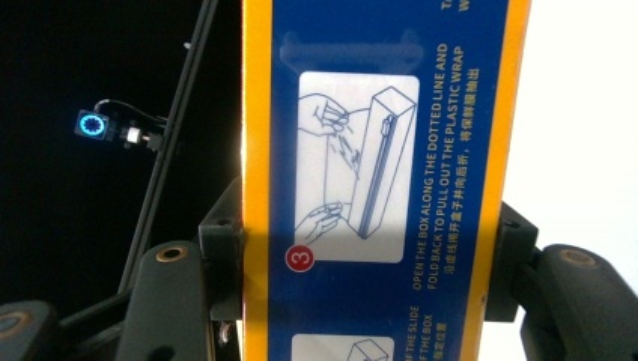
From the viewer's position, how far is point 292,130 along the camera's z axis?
0.065 meters

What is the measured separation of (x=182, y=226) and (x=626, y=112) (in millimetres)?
1073

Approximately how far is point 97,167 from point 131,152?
0.100m

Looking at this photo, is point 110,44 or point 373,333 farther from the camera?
point 110,44

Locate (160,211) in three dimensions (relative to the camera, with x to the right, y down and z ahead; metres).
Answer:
(-0.490, 0.097, 1.011)

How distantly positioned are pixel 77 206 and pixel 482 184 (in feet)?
3.701

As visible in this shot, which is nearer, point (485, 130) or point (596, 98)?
point (485, 130)

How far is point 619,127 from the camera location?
8.56 inches

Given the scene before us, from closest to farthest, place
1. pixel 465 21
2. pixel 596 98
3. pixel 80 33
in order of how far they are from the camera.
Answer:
pixel 465 21, pixel 596 98, pixel 80 33

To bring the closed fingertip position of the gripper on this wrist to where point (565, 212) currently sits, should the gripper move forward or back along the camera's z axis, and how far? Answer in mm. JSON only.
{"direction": "forward", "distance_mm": 121}

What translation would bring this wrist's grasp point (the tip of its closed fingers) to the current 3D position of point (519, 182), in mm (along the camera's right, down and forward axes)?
(160, -4, 161)

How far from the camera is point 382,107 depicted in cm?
6.3

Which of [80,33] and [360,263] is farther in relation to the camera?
[80,33]

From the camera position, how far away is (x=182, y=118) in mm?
999

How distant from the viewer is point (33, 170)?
0.861 metres

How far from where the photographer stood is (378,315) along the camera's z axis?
73 millimetres

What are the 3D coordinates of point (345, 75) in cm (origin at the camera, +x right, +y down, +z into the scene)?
(0.5, -2.0, 6.2)

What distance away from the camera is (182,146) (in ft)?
3.357

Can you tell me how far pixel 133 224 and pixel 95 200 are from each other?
0.408 feet

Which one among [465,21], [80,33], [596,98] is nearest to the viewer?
[465,21]

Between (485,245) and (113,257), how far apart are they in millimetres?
1159

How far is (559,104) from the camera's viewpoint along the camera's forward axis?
0.259 meters

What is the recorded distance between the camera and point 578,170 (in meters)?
0.233

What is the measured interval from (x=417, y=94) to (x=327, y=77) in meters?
0.018

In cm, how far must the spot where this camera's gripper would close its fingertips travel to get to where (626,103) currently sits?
23.1

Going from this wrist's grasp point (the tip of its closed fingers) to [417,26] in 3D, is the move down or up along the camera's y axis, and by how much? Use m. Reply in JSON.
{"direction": "up", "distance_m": 0.035}

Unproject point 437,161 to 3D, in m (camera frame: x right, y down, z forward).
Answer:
(0.024, -0.004, 0.065)
